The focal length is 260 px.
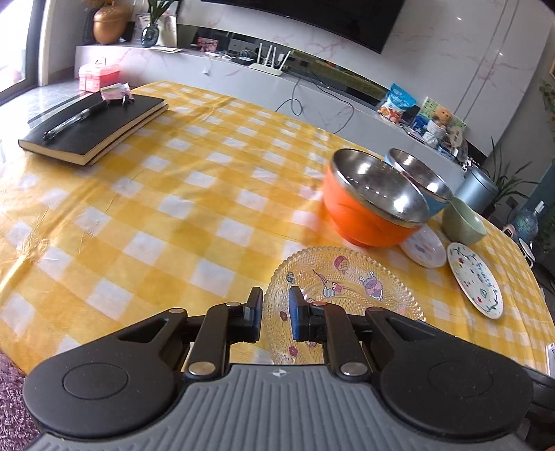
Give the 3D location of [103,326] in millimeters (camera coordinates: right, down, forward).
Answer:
(-111, 60, 129)

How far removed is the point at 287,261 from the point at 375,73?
1.610 m

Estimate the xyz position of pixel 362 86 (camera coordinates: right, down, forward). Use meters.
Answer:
(0.533, -0.924, 1.396)

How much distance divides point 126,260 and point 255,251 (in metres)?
0.106

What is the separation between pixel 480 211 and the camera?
1253mm

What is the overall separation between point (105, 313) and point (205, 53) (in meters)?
1.667

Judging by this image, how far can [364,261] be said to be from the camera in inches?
8.18

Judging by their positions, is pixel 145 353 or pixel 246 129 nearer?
pixel 145 353

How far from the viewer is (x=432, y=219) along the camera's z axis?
384 mm

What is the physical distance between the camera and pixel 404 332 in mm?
81

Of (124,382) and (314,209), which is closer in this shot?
(124,382)

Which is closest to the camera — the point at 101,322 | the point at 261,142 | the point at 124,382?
the point at 124,382

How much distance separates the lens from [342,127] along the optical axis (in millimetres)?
1351

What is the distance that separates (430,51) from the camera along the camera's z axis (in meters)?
1.094

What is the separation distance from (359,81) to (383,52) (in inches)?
10.16

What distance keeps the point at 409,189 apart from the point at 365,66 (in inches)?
56.86

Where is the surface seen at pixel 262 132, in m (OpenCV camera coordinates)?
(-0.025, -0.160, 0.394)

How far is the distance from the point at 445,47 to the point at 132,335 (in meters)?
1.877

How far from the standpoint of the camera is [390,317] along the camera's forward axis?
8.9 centimetres

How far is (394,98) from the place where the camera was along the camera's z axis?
1341 millimetres

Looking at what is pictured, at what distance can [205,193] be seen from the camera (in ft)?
0.814

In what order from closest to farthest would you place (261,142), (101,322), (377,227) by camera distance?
(101,322)
(377,227)
(261,142)

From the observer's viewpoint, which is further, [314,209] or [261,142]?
[261,142]
